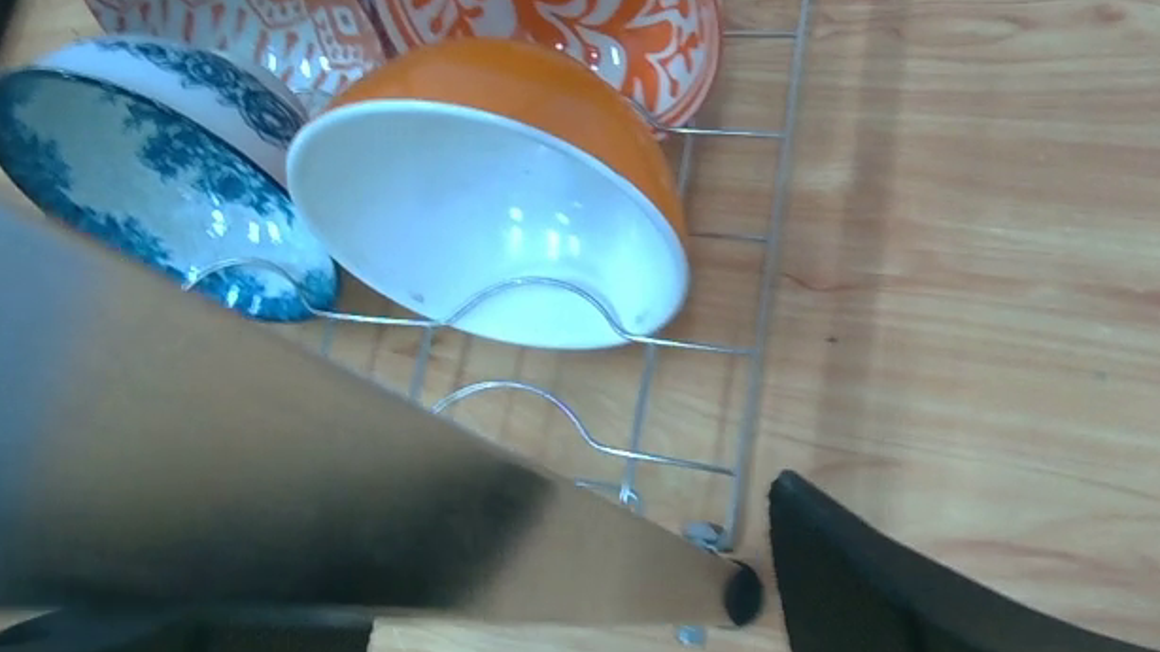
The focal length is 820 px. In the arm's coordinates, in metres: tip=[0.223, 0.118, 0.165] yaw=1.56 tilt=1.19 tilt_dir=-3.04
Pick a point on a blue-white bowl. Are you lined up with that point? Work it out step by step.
Blue-white bowl: at (116, 165)
Going straight down, the gripper lands at: (709, 561)
Gap right in the picture ~ -0.202 m
Gap up in the picture ~ 0.139 m
Picture right, in the arm's axes = (cos(yaw), sin(yaw)) = (cos(1.56), sin(1.56)) = (0.011, 1.000)
Picture up, in the arm's axes = (-sin(yaw), cos(yaw)) = (-1.000, 0.011)
Move = gap right * picture right + gap up * picture up = -0.202 * (0.011, 1.000) + 0.139 * (-1.000, 0.011) = (-0.141, -0.200) m
Goal = tip + move = (0.223, 0.118) + (-0.141, -0.200) = (0.082, -0.082) m
Distance to move = sqrt((-0.141)**2 + (-0.200)**2) = 0.245 m
Lined up (within 0.02 m)? 0.245 >= 0.02, so no
